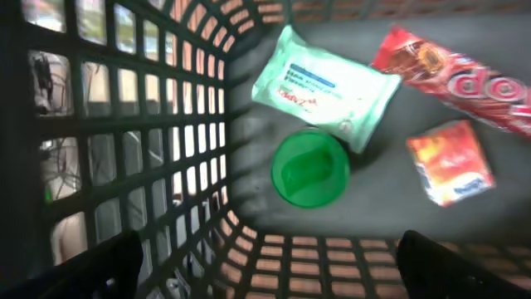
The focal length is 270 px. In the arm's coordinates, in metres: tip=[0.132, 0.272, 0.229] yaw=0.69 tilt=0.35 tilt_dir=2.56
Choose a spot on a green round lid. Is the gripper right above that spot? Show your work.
Green round lid: at (310, 169)
Spot straight below the gripper: (282, 171)
Error right in the image ≈ 0.022 m
Error up in the image ≈ 0.003 m
Image right, in the arm's axes = (cos(yaw), sin(yaw)) = (cos(0.69), sin(0.69)) = (0.771, 0.637)
Image up, in the arm's axes = (-sin(yaw), cos(yaw)) = (-0.637, 0.771)
Move = error right × image right + error up × image up = 0.022 × (0.771, 0.637) + 0.003 × (-0.637, 0.771) = (0.015, 0.016) m
Goal = tip + move = (0.132, 0.272) + (0.015, 0.016) = (0.147, 0.288) m
Distance to move = √(0.015² + 0.016²) = 0.022 m
Lined up (within 0.02 m)? 0.022 ≥ 0.02, so no
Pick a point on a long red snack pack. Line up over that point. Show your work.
Long red snack pack: at (457, 75)
Spot straight below the gripper: (282, 171)
Error right in the image ≈ 0.165 m
Error up in the image ≈ 0.088 m
Image right, in the arm's axes = (cos(yaw), sin(yaw)) = (cos(0.69), sin(0.69)) = (0.771, 0.637)
Image up, in the arm's axes = (-sin(yaw), cos(yaw)) = (-0.637, 0.771)
Move = error right × image right + error up × image up = 0.165 × (0.771, 0.637) + 0.088 × (-0.637, 0.771) = (0.071, 0.173) m
Goal = tip + move = (0.132, 0.272) + (0.071, 0.173) = (0.203, 0.445) m
Distance to move = √(0.071² + 0.173²) = 0.187 m
Lined up to begin with (within 0.02 m)? 0.187 ≥ 0.02, so no
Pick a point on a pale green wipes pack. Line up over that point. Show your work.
Pale green wipes pack: at (323, 84)
Spot straight below the gripper: (282, 171)
Error right in the image ≈ 0.036 m
Error up in the image ≈ 0.078 m
Image right, in the arm's axes = (cos(yaw), sin(yaw)) = (cos(0.69), sin(0.69)) = (0.771, 0.637)
Image up, in the arm's axes = (-sin(yaw), cos(yaw)) = (-0.637, 0.771)
Move = error right × image right + error up × image up = 0.036 × (0.771, 0.637) + 0.078 × (-0.637, 0.771) = (-0.022, 0.083) m
Goal = tip + move = (0.132, 0.272) + (-0.022, 0.083) = (0.110, 0.355) m
Distance to move = √((-0.022)² + 0.083²) = 0.086 m
Lined up to begin with (within 0.02 m)? 0.086 ≥ 0.02, so no
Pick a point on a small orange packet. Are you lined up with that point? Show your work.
Small orange packet: at (451, 160)
Spot straight below the gripper: (282, 171)
Error right in the image ≈ 0.160 m
Error up in the image ≈ 0.005 m
Image right, in the arm's axes = (cos(yaw), sin(yaw)) = (cos(0.69), sin(0.69)) = (0.771, 0.637)
Image up, in the arm's axes = (-sin(yaw), cos(yaw)) = (-0.637, 0.771)
Move = error right × image right + error up × image up = 0.160 × (0.771, 0.637) + 0.005 × (-0.637, 0.771) = (0.120, 0.106) m
Goal = tip + move = (0.132, 0.272) + (0.120, 0.106) = (0.252, 0.378) m
Distance to move = √(0.120² + 0.106²) = 0.160 m
Lined up (within 0.02 m)? 0.160 ≥ 0.02, so no
